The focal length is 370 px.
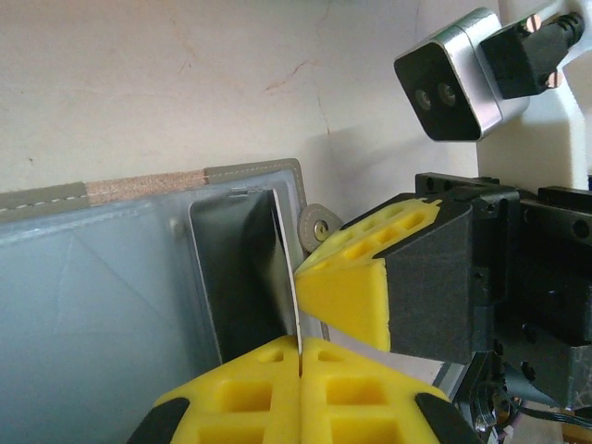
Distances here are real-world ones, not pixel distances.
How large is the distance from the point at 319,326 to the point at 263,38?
129 mm

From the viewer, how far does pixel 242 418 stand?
0.192 ft

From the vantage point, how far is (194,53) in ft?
0.427

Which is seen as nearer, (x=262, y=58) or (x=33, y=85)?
(x=33, y=85)

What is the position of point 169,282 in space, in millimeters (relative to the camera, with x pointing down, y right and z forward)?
(20, -41, 118)

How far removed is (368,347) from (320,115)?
0.129 m

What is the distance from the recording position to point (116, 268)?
0.350 feet

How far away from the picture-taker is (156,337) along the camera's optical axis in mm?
112

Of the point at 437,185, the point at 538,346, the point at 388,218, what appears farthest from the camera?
the point at 437,185

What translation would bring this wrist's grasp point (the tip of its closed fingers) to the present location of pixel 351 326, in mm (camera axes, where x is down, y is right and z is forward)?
(2, 18, 35)

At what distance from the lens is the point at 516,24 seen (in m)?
0.111

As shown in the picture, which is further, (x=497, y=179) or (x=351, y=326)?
(x=497, y=179)

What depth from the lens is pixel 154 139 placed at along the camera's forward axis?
118mm

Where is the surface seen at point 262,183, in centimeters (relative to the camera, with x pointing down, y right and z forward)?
(-1.6, -1.4, 15.0)

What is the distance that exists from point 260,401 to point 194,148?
0.088m

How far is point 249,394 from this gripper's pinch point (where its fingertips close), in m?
0.024

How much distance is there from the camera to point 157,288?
0.115 metres

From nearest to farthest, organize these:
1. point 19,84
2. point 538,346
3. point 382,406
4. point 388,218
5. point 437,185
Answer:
point 382,406
point 19,84
point 538,346
point 388,218
point 437,185

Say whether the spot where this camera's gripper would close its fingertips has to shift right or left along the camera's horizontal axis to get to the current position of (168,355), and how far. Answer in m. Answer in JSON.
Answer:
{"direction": "left", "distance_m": 0.042}

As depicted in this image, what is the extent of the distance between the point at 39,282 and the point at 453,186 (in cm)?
15.3

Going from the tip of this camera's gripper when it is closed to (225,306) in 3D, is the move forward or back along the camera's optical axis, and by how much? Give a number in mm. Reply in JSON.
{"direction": "forward", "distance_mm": 33}

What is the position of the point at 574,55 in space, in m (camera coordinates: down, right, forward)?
(-0.056, 0.094, 0.122)

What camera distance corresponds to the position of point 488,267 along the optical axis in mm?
134

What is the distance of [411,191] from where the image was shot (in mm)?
255

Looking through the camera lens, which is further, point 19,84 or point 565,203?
point 565,203

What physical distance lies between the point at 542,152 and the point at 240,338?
0.133 metres

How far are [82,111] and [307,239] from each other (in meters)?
0.100
